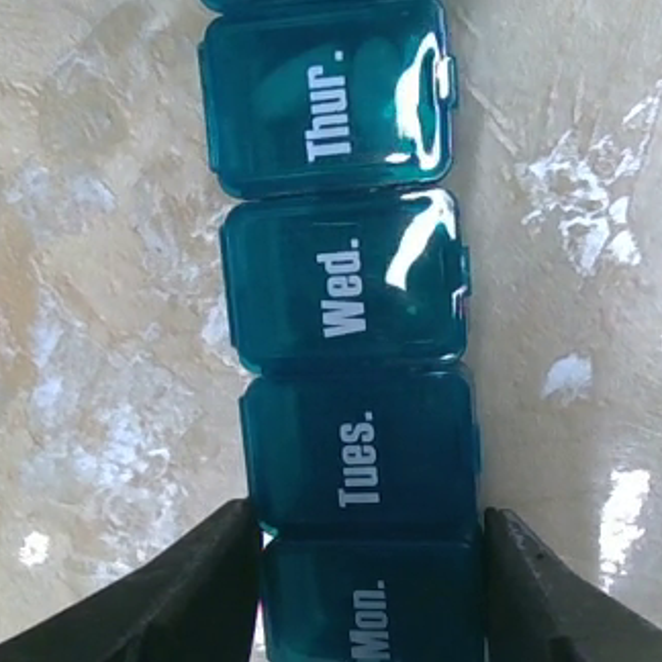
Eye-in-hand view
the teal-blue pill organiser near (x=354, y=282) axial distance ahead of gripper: 15 mm
